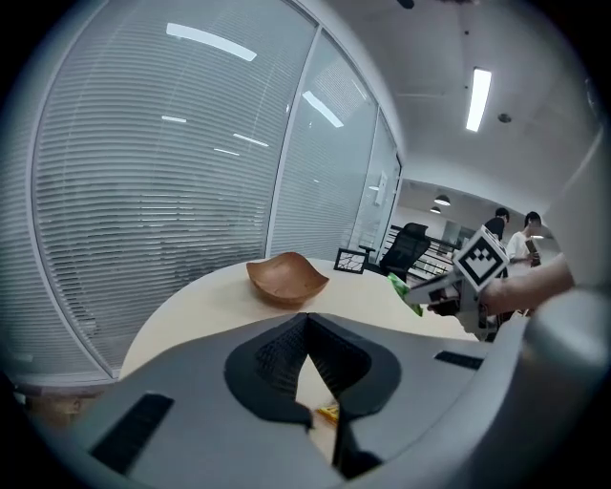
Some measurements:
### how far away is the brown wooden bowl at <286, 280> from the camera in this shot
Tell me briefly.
About 478 millimetres from the camera.

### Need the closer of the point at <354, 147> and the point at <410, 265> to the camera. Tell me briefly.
The point at <354, 147> is the nearer one.

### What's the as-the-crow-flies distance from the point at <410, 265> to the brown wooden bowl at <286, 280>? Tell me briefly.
My estimate is 1487 millimetres.

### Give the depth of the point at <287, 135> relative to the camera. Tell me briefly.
Looks like 631 millimetres.

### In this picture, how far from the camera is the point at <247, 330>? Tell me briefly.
I'd say 71 millimetres.

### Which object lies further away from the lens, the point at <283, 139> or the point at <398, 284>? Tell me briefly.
My answer is the point at <283, 139>.

